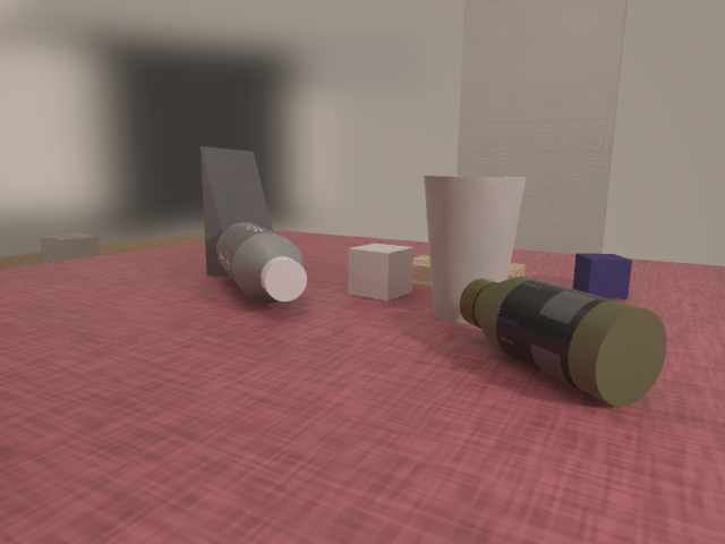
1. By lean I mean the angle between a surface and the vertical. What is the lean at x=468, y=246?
~6°
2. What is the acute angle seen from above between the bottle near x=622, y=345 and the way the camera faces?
~25°
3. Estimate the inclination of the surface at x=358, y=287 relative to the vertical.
~0°
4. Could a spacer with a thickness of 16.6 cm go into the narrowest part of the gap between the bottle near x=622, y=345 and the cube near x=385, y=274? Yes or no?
No
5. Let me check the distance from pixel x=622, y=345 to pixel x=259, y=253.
~24.7 cm
